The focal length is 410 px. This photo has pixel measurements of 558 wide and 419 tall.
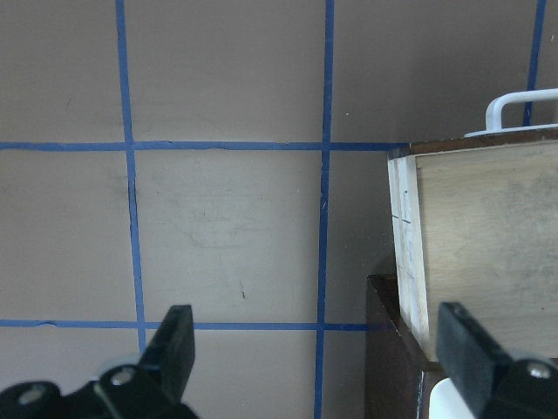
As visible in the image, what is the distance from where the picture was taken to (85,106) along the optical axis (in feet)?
1.60

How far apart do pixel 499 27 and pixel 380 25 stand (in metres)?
0.14

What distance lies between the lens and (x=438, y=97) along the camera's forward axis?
0.48 m

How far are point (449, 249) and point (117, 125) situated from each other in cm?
39.9

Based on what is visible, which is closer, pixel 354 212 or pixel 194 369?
pixel 354 212

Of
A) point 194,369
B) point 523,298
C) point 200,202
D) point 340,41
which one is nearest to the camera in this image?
point 523,298

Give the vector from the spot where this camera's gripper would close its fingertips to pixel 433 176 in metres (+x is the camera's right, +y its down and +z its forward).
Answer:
(0.129, -0.069, 0.228)

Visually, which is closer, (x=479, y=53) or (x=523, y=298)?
(x=523, y=298)

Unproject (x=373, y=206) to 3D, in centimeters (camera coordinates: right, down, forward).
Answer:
(10.9, -0.3, 50.9)

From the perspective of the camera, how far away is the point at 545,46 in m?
0.47

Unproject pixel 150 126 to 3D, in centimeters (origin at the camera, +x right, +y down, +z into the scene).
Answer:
(-16.3, -9.9, 49.1)

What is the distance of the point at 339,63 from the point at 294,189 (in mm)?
158

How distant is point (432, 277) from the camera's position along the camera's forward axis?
15.49 inches

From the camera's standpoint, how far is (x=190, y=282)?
0.53m

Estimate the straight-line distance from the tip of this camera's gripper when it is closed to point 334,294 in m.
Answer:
0.38

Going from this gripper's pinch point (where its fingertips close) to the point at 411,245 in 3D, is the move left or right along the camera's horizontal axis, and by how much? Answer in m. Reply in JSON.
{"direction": "right", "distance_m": 0.099}

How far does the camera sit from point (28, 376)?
1.829 feet

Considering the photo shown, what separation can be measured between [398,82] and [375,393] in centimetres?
36.8

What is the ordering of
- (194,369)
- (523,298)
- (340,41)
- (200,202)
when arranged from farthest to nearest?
(194,369) > (200,202) > (340,41) > (523,298)

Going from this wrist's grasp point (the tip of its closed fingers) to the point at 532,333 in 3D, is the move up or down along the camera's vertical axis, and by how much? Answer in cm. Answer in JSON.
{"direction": "down", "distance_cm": 8.5}

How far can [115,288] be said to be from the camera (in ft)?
1.75

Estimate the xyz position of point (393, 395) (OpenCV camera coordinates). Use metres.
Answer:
(0.105, 0.183, 0.398)

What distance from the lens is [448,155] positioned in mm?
386

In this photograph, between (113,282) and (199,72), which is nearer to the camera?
(199,72)

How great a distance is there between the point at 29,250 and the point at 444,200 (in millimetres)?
503

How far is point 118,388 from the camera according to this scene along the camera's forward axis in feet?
0.31

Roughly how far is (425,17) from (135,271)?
0.47 meters
